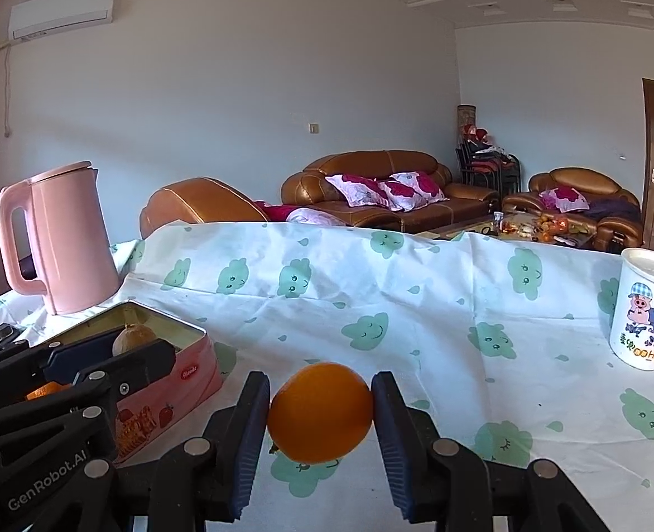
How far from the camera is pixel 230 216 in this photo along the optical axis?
132.9 cm

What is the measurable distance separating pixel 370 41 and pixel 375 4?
53.5cm

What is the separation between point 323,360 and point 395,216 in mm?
2272

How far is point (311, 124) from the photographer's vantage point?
290.0cm

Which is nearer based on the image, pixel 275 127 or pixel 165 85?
pixel 165 85

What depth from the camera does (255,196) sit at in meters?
2.739

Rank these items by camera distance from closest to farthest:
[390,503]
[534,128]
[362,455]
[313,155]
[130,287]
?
[390,503]
[362,455]
[130,287]
[313,155]
[534,128]

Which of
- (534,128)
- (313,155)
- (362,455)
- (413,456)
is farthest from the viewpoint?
(534,128)

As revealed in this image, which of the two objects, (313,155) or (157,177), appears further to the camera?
(313,155)

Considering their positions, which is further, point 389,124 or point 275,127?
point 389,124

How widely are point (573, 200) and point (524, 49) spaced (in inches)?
86.25

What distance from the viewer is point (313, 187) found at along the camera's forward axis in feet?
8.713

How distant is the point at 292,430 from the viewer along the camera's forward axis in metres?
0.108

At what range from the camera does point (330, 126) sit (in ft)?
9.942

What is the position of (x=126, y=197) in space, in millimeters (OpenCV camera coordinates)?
(-1411, -514, 2106)

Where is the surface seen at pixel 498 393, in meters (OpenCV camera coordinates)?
(0.130, 0.094, 0.222)

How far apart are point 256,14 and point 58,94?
5.642 feet

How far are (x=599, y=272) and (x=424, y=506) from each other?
409 millimetres

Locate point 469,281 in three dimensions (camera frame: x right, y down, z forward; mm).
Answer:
(163, 15, 368)

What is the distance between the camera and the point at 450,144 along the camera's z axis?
413.5cm

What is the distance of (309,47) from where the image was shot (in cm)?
270.5

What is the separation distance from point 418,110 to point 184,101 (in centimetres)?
266.4

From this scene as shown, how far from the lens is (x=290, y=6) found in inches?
97.23
